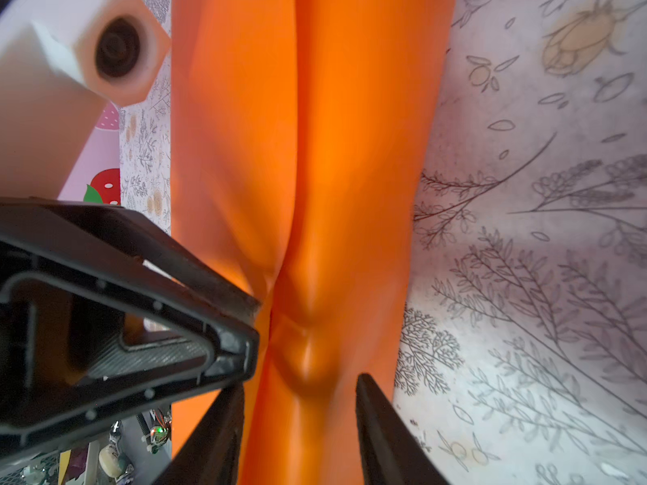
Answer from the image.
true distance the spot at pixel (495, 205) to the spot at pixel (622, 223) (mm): 36
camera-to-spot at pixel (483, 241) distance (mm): 127
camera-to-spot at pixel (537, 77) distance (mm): 111
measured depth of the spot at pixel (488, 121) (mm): 122
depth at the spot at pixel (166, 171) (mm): 372
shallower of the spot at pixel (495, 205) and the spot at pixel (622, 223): spot at pixel (622, 223)
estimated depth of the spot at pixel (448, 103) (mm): 132
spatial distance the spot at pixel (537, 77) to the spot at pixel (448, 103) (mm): 32
